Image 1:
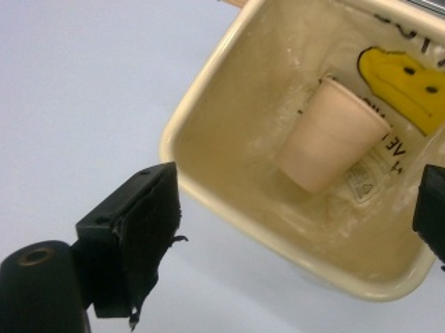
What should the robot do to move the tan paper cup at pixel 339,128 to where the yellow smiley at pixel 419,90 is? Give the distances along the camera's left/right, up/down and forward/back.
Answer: Right: 5.5 cm, then up: 2.6 cm, then back: 1.2 cm.
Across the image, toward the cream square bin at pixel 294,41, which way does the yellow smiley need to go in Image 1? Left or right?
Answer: Left.
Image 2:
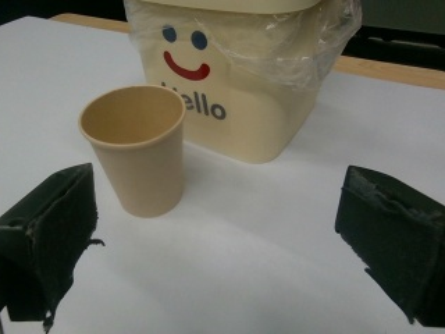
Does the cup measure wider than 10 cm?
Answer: Nope.
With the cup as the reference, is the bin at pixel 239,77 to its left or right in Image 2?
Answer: Right.
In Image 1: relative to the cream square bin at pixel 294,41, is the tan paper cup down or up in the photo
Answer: Down.
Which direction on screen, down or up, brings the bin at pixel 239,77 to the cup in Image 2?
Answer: Down.
